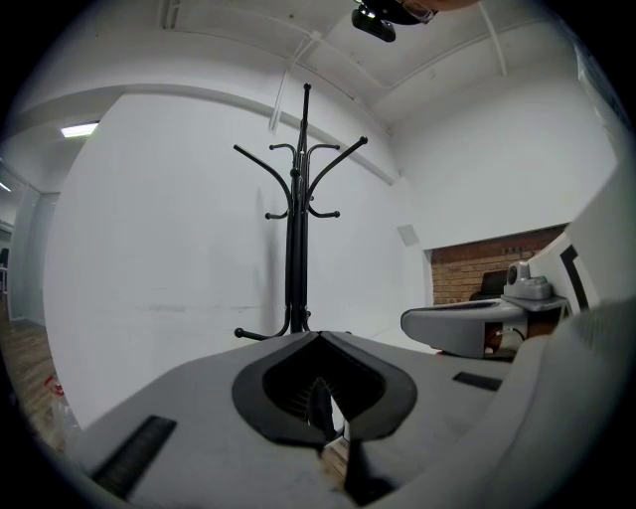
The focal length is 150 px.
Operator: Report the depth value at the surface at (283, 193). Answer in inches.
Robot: about 29.5 inches
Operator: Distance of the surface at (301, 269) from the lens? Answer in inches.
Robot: about 14.5 inches
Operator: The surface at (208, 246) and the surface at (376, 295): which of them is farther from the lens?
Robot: the surface at (376, 295)
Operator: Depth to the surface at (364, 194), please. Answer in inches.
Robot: about 46.7 inches
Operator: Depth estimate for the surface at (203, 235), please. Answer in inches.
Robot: about 20.2 inches
